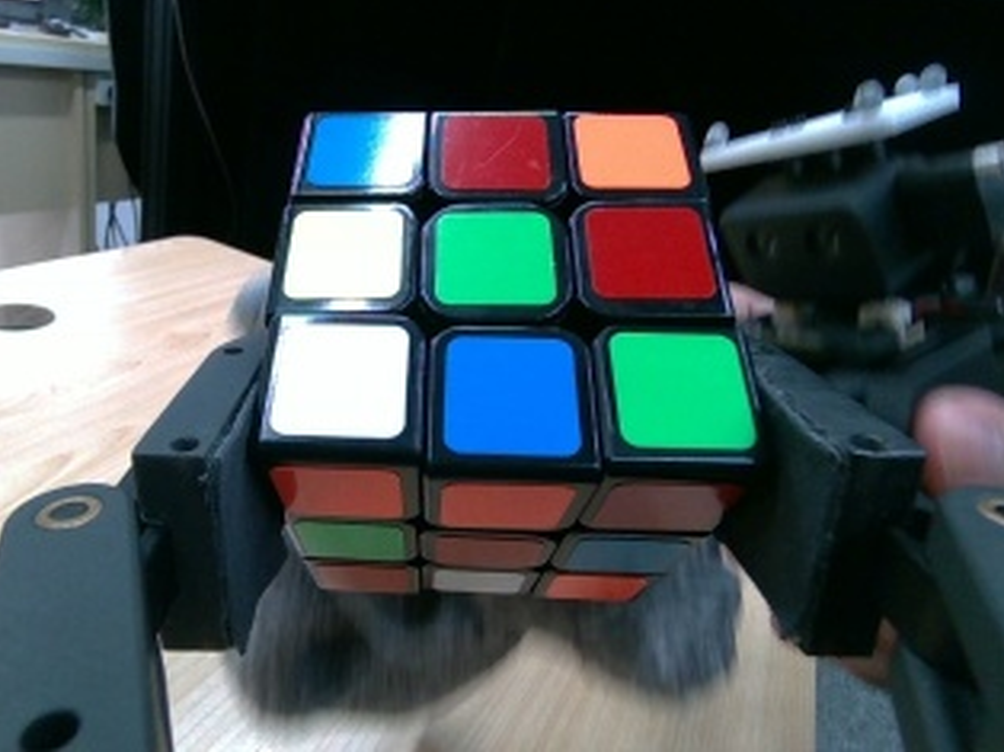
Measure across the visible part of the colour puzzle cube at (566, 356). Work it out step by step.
Actual span ≈ 6.2 cm
Endpoints: (270, 356), (746, 356)
Span in pixels = 746 − 270 = 476 px
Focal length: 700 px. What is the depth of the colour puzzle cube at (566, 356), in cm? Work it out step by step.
Depth = focal length × actual span / span in pixels = 700 × 6.2 / 476 = 9.1 cm
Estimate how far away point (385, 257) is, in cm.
10.0
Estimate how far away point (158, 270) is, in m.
0.61
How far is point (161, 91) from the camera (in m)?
1.42
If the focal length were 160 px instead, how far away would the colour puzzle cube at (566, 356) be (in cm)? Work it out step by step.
Depth = focal length × actual span / span in pixels = 160 × 6.2 / 476 = 2.1 cm
